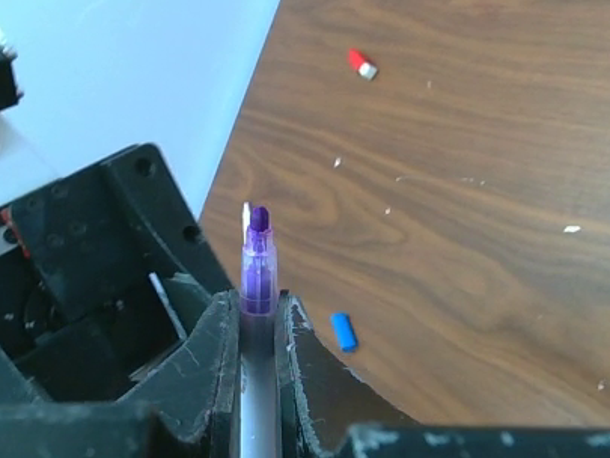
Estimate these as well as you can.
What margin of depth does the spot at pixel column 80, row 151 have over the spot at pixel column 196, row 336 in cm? 55.9
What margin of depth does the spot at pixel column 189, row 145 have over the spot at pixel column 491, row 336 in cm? 36.2
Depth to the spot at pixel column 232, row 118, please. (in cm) 74.2
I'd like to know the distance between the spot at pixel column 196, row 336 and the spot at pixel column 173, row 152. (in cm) 64.4
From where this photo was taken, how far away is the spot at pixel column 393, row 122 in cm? 49.0
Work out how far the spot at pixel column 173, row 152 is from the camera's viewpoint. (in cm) 72.6
